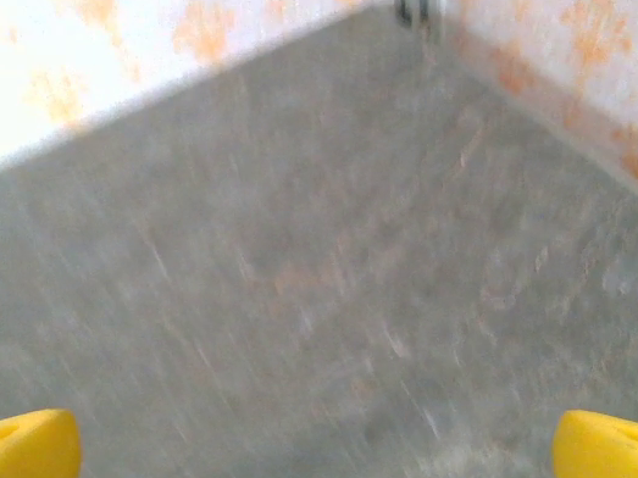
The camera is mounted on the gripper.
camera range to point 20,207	38.2 cm
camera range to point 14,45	38.0 cm
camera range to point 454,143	33.4 cm
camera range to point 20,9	36.7 cm
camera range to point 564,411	21.2 cm
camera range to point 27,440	7.7 cm
